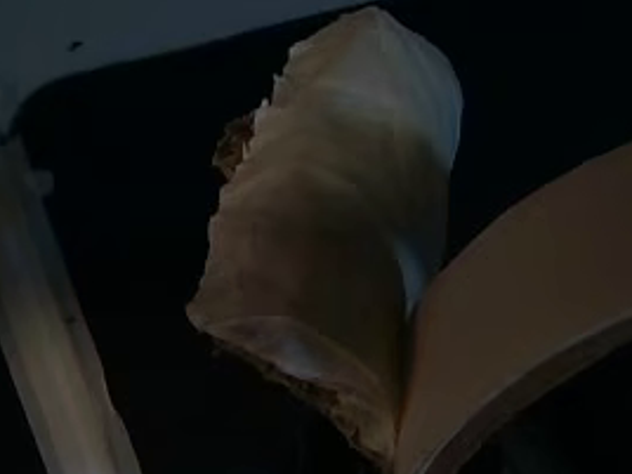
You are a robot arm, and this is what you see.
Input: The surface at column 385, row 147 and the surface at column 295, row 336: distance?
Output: 1.4 in.
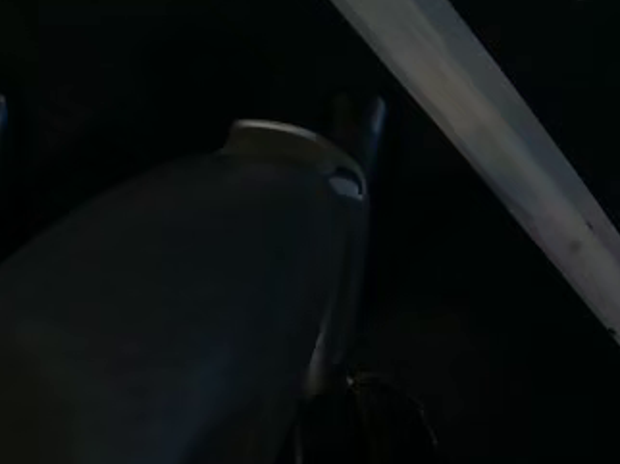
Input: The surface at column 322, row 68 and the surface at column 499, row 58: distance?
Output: 5.8 in.
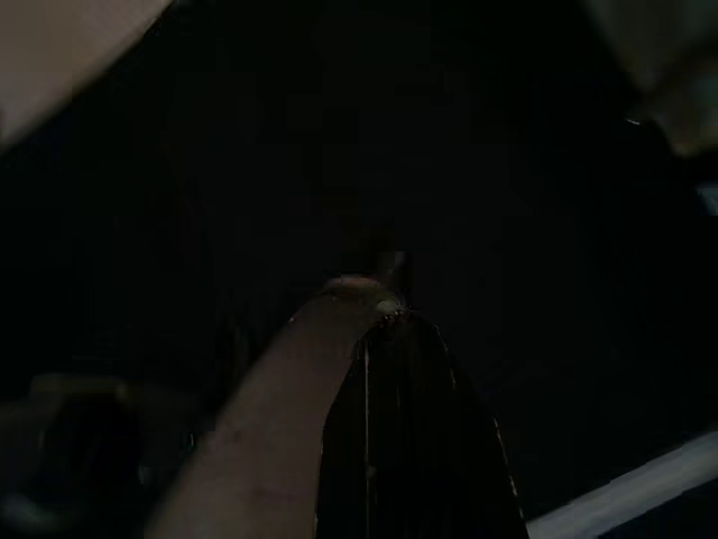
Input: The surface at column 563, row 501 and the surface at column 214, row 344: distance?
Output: 22.1 in.
